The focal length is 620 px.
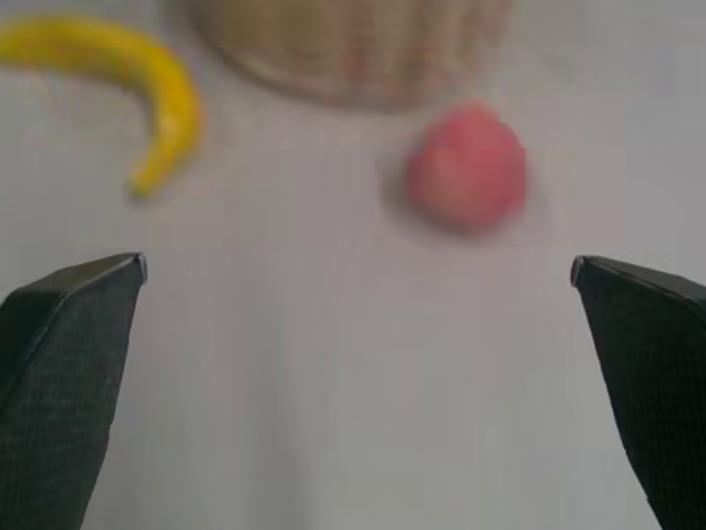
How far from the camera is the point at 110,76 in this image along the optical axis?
336 mm

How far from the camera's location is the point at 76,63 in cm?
33.5

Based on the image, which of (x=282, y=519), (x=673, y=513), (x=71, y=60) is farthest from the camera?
(x=71, y=60)

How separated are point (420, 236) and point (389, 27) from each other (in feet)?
0.355

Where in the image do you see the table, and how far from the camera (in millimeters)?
(291, 444), 256 millimeters

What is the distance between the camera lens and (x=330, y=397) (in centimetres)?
26.8

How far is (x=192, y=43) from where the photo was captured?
0.370 m

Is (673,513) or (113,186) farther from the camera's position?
(113,186)

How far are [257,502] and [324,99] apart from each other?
0.219m

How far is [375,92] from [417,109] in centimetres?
2.9

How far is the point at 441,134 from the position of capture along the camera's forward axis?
0.936 feet

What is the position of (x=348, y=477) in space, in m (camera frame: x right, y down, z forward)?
(-0.002, 0.084, 0.252)

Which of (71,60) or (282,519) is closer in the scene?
(282,519)

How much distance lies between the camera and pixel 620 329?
92 millimetres

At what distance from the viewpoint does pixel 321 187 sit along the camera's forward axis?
32.4cm

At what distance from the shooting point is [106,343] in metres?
0.085

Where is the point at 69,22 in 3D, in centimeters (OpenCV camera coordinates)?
(-15.3, -13.1, 31.8)
